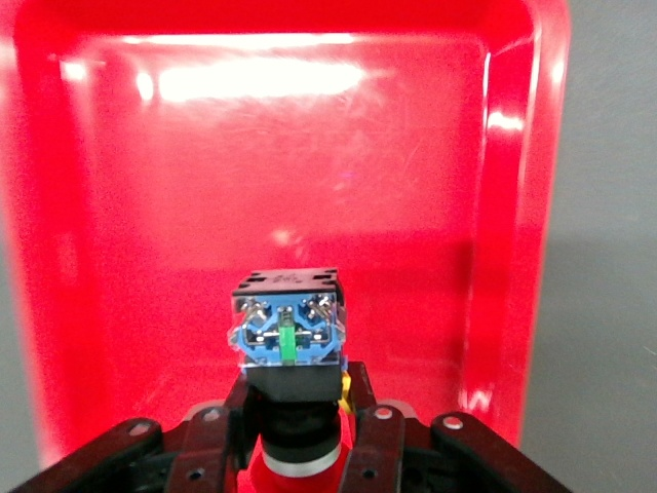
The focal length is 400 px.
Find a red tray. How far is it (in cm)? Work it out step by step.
Pixel: (190, 148)
Edge pixels: (8, 231), (545, 231)
Size in pixels = 545 - 8 = 537 px
Actual size ≈ 26.8 cm
Depth = focal length · actual size / size in pixels = 400 · 26.8 / 537 = 20.0 cm
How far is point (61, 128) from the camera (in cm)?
21.0
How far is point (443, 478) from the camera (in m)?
0.10
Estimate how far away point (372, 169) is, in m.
0.21
